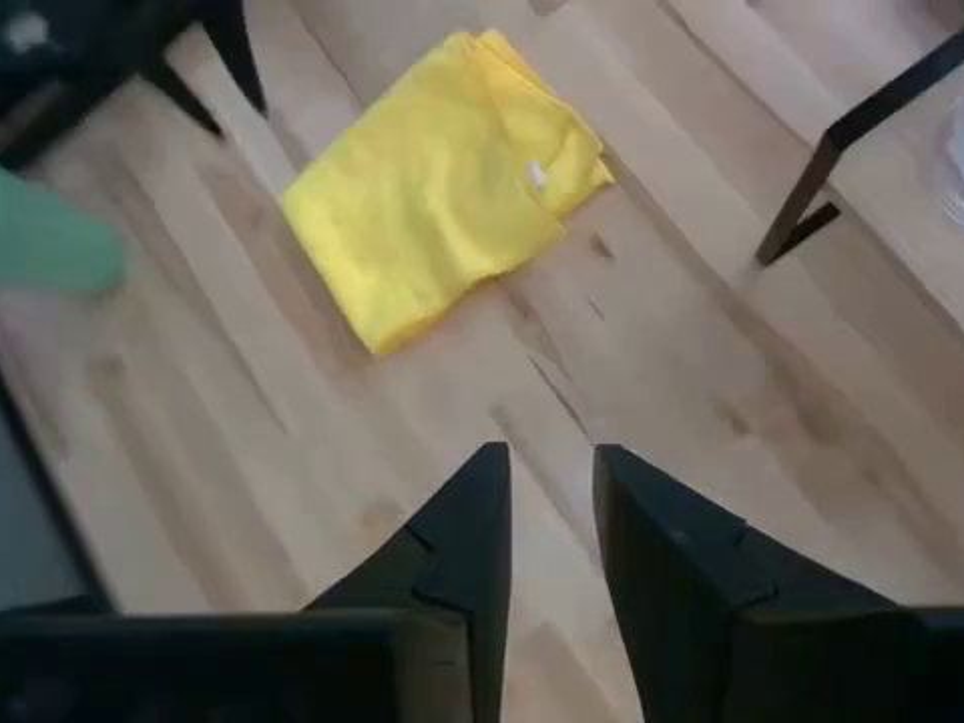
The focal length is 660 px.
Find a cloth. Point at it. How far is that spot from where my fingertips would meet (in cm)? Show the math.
Where the fingertips would meet: pixel (568, 470), depth ≈ 10.9 cm
Cloth: pixel (430, 201), depth ≈ 46.3 cm
Ahead = object depth − fingertip depth = 46.3 − 10.9 = 35.4 cm
Right of the fingertips ≈ -6.3 cm
Down from the fingertips ≈ -13.0 cm
Straight-line distance = √(ahead² + right² + down²) = √(35.4² + (-6.3)² + (-13.0)²) = 38.2 cm
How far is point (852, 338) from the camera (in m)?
0.41
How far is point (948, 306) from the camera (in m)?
0.26
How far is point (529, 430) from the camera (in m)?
0.44
